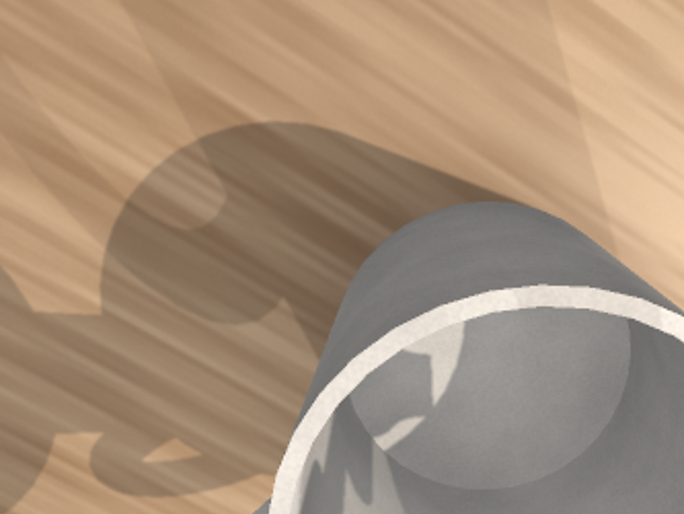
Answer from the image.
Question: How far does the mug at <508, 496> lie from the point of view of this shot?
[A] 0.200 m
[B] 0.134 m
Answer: A

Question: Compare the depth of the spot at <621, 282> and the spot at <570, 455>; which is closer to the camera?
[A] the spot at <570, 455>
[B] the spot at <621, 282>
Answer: B

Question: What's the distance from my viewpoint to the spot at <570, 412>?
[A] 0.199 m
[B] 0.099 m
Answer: A

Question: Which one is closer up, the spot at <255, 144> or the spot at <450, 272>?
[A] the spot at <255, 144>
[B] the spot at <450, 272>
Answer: B

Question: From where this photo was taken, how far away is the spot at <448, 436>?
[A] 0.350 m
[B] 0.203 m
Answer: B

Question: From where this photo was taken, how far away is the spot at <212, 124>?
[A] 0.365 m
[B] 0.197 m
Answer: B

